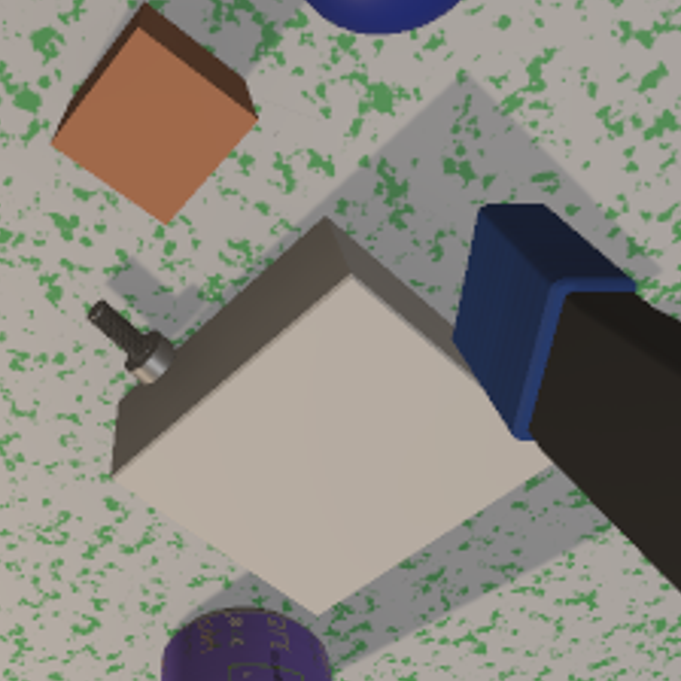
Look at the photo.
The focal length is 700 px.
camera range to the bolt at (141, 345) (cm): 20.8
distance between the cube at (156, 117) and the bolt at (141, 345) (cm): 8.4
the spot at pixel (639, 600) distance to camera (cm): 32.9
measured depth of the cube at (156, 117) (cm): 14.4
